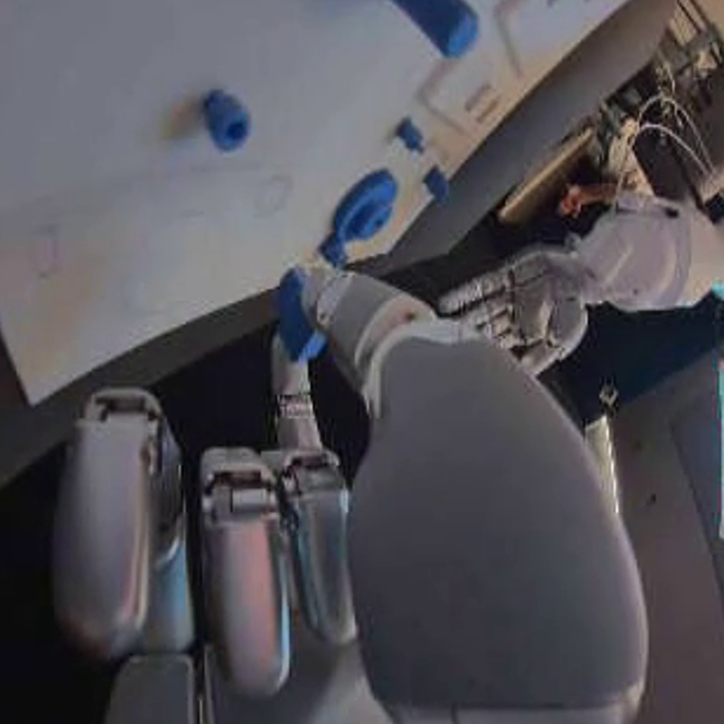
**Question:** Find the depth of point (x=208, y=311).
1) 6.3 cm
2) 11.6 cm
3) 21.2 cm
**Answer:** 3

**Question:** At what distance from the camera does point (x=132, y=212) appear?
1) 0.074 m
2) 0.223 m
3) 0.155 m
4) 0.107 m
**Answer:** 4

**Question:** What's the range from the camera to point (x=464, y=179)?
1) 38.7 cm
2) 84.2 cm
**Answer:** 1

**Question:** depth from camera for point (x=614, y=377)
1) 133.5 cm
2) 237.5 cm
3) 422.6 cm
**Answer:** 2

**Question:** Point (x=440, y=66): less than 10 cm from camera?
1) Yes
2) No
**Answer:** 2

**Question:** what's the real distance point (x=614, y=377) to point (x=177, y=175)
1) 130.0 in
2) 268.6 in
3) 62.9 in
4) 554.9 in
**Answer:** 1

